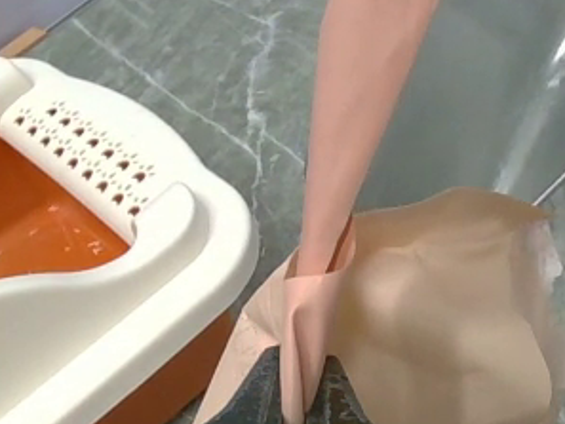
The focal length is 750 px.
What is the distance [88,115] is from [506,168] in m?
0.322

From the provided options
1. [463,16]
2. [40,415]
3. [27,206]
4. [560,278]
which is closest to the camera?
[463,16]

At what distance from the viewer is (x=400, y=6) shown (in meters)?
0.104

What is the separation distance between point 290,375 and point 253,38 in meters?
0.595

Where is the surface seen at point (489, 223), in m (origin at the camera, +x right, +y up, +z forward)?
(0.042, -0.002, 0.149)

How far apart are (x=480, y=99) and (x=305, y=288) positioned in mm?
90

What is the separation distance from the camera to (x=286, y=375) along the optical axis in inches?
4.74

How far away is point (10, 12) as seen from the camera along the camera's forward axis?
0.764m

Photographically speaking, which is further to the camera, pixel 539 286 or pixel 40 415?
pixel 40 415

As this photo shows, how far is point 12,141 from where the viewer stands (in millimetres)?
474

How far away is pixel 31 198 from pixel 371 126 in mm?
482

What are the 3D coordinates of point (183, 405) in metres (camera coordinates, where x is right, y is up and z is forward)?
(-0.056, -0.110, 0.417)

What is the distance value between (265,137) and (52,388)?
1.022 ft

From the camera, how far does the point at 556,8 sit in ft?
0.601

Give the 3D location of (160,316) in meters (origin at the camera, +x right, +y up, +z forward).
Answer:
(-0.053, -0.047, 0.332)

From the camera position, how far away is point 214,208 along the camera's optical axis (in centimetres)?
37.3

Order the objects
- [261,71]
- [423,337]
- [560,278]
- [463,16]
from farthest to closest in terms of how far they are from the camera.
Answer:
[261,71], [560,278], [463,16], [423,337]

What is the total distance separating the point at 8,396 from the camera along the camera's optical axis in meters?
0.310

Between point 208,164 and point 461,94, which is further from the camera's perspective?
point 208,164

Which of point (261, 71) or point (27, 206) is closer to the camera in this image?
point (27, 206)

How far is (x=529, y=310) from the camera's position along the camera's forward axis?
149mm

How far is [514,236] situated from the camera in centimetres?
15.1

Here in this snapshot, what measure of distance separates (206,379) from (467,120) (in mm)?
277
